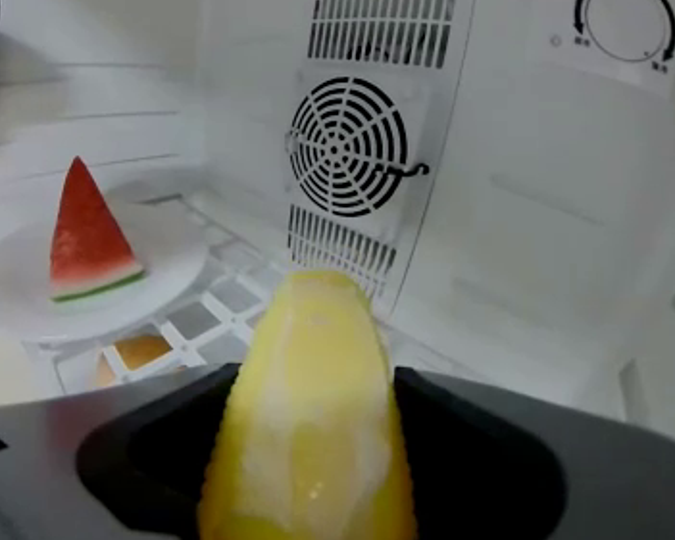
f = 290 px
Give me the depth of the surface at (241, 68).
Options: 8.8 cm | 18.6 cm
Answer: 18.6 cm
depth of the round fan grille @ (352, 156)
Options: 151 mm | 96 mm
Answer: 151 mm
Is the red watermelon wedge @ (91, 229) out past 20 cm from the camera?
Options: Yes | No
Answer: No
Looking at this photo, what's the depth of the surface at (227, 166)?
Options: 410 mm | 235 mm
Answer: 235 mm
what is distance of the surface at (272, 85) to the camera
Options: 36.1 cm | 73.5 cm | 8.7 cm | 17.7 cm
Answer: 17.7 cm
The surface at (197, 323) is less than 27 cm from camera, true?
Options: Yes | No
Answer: Yes
